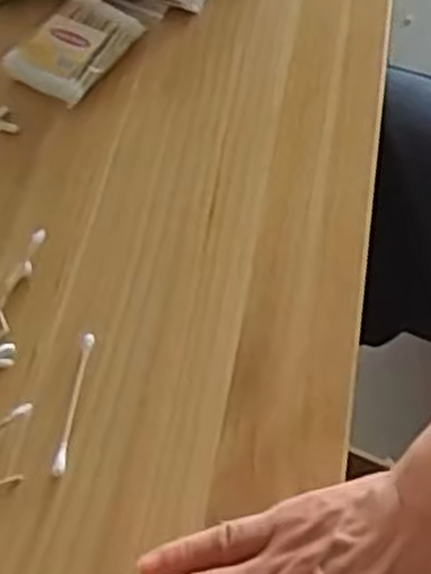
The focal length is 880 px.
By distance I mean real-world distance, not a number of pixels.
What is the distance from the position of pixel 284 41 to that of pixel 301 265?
0.554ft

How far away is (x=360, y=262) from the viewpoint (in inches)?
18.18

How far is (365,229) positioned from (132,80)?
0.582 feet

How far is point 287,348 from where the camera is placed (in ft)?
1.440

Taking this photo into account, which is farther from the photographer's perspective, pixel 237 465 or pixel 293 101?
pixel 293 101

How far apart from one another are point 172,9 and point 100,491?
307 mm

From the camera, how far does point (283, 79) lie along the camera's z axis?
532 millimetres

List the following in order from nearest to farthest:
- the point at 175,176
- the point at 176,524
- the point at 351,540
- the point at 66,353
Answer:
the point at 351,540 < the point at 176,524 < the point at 66,353 < the point at 175,176

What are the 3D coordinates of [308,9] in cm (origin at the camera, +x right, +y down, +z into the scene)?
(6.0, -18.0, 55.6)

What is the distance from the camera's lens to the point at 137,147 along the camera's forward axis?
0.512 meters

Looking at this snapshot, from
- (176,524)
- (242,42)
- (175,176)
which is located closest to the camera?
(176,524)

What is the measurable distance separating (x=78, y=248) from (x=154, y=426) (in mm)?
112

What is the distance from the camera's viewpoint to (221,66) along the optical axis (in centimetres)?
54.5

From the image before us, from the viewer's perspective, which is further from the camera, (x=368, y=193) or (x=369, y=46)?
(x=369, y=46)

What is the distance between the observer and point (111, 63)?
54.0 cm

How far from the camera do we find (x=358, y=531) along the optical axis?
351 mm

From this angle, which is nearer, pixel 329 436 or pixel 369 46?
pixel 329 436

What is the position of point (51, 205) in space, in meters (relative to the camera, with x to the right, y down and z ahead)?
(-0.090, -0.045, 0.491)

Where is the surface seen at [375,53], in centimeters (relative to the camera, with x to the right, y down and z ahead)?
(10.0, -14.6, 53.5)

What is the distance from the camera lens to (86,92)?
52.8 centimetres

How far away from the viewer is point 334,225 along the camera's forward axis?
1.559 feet

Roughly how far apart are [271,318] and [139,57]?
0.203 metres

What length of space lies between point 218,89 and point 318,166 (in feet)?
0.281
